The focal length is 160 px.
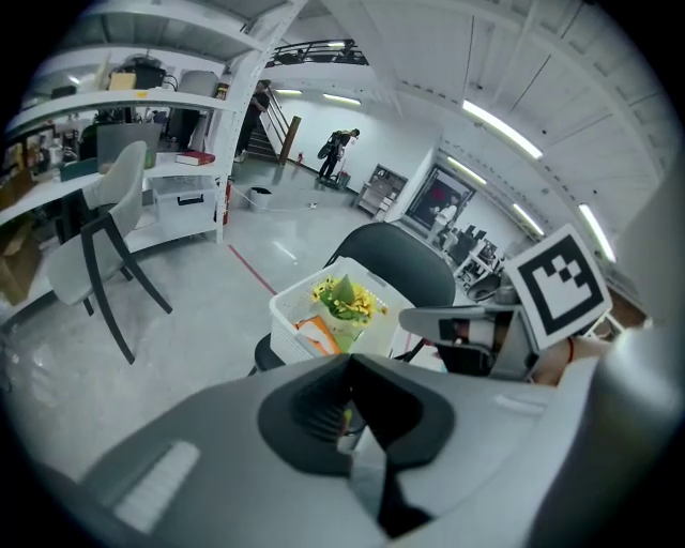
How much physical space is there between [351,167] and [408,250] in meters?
4.363

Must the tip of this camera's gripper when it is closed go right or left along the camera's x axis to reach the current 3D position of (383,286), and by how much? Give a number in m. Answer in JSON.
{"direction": "right", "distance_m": 0.114}

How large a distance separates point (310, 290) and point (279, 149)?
15.185 feet

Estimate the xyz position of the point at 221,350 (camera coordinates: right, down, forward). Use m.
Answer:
(-0.623, 0.379, 0.630)

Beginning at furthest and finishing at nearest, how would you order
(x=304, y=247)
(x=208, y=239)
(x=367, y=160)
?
(x=367, y=160) > (x=304, y=247) > (x=208, y=239)

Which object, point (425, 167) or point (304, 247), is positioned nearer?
point (304, 247)

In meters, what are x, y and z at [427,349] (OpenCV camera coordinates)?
(0.716, 0.681, 1.284)

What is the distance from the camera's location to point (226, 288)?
0.894m

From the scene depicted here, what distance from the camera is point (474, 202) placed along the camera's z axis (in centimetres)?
449.0

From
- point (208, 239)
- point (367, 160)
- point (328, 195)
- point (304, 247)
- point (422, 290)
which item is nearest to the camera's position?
point (422, 290)

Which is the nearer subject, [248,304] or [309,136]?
[248,304]

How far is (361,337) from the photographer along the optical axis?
1.847 ft

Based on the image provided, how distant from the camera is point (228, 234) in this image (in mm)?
1251

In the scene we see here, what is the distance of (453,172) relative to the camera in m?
4.423

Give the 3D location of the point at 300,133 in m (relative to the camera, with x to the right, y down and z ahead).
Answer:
(-1.463, -4.348, 3.942)

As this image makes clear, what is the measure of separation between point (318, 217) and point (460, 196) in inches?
226.35

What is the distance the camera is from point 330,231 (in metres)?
2.260

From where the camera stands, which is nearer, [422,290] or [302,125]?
[422,290]

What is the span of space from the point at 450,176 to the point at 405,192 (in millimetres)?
3139

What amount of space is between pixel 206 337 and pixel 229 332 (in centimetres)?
12.6

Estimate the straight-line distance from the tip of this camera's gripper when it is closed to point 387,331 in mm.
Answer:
370

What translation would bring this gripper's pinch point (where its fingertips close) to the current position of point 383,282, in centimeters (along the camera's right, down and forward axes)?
(11.4, -2.5, 42.9)

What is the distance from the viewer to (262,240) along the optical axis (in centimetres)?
142.7

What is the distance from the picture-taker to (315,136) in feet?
12.627

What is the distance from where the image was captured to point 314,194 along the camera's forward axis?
264.2 centimetres

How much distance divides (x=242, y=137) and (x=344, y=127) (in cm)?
280.5

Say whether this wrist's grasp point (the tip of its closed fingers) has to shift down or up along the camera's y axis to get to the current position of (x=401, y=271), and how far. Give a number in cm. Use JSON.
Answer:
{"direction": "up", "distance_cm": 6.1}
